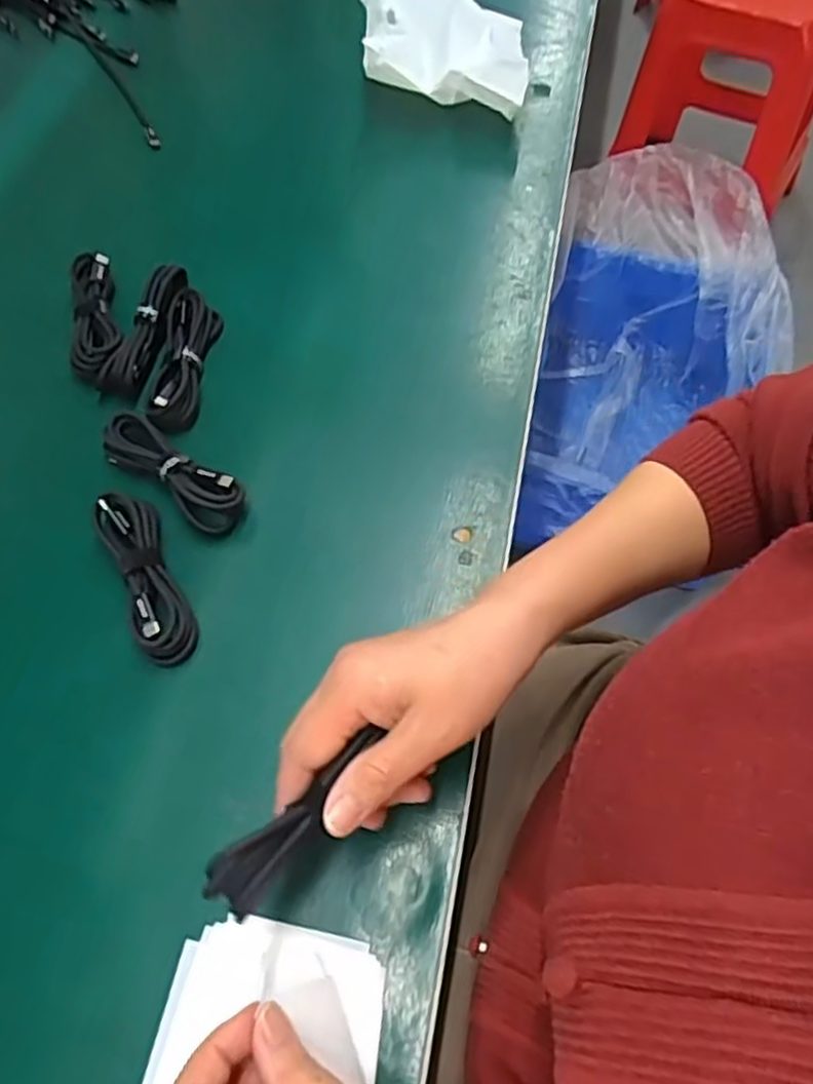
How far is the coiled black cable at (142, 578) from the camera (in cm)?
42.3
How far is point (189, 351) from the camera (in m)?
0.493
